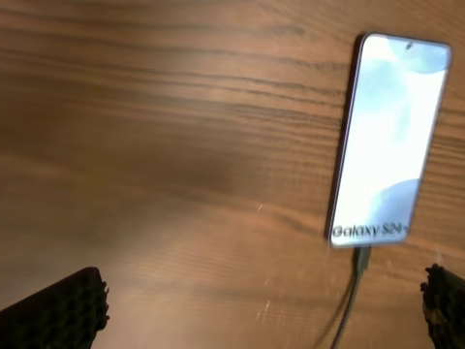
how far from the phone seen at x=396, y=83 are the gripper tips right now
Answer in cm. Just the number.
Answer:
18.7
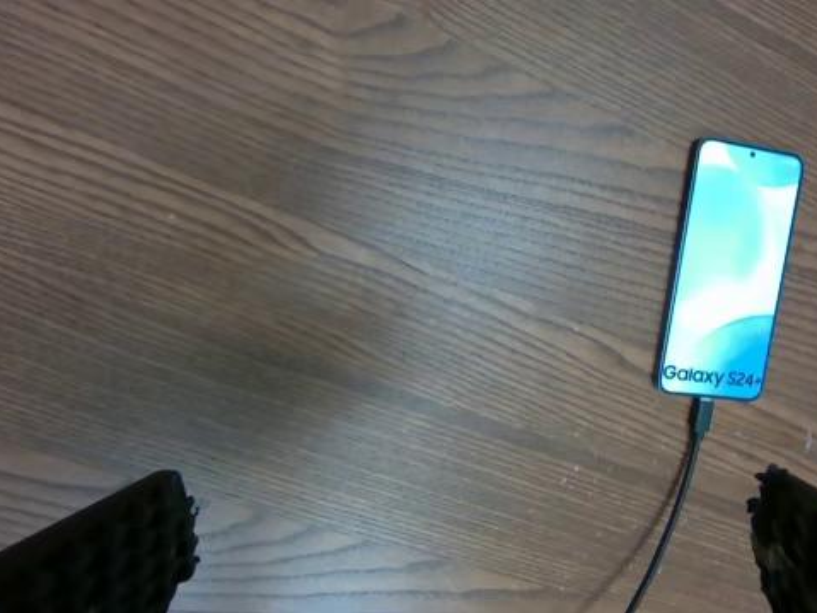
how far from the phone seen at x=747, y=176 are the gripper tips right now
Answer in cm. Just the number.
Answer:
32.1
